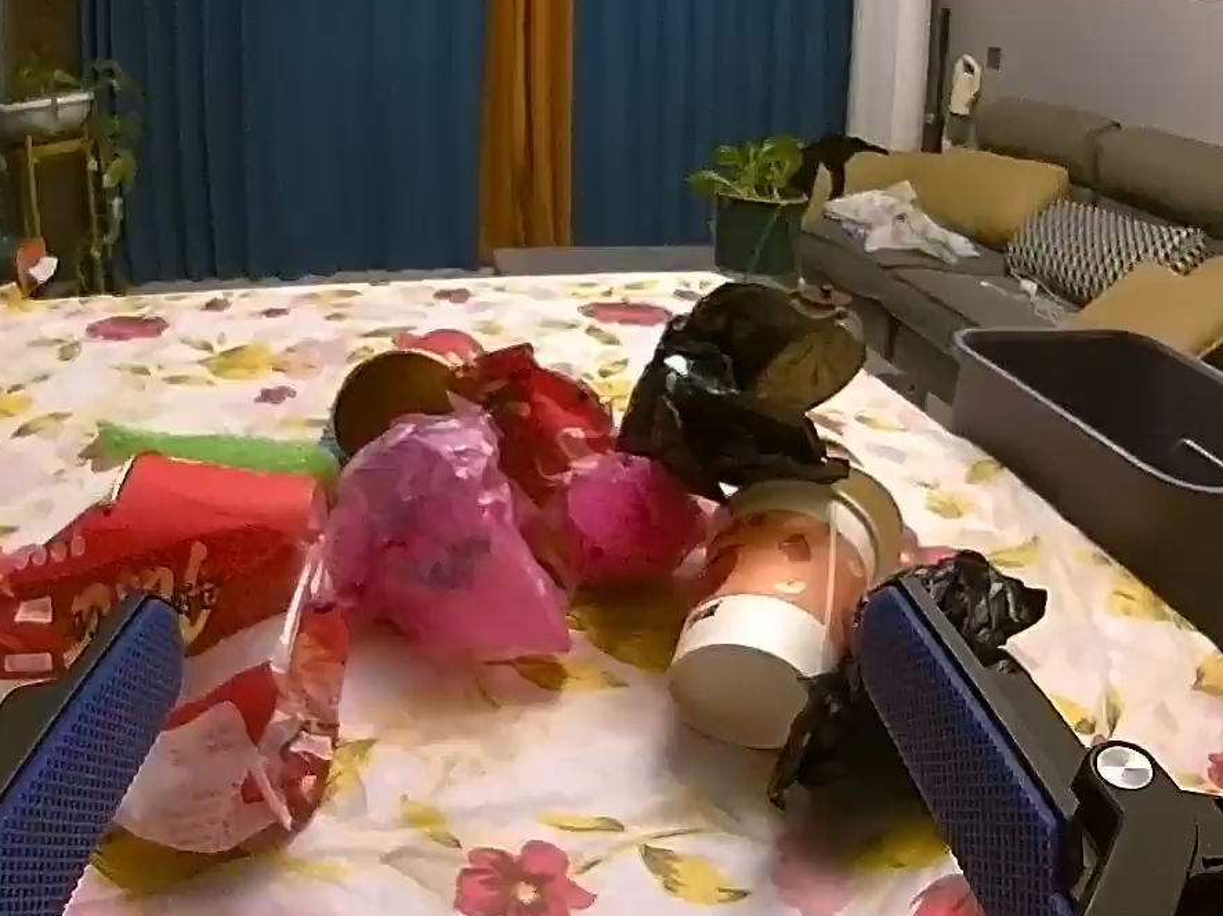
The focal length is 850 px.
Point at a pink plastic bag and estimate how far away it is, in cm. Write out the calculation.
Position in the image: (429, 553)
Endpoints: (382, 434), (471, 660)
Size in pixels = √((471 - 382)² + (660 - 434)²) = 243 px
Physical size ≈ 9.0 cm
Depth = focal length × physical size / size in pixels = 850 × 9.0 / 243 = 31.5 cm
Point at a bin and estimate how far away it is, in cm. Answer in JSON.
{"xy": [1204, 496], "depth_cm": 30.4}
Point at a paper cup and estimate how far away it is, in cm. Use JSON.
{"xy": [796, 558], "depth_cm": 27.1}
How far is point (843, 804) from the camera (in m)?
0.235
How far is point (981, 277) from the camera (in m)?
2.186
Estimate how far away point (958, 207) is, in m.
2.585
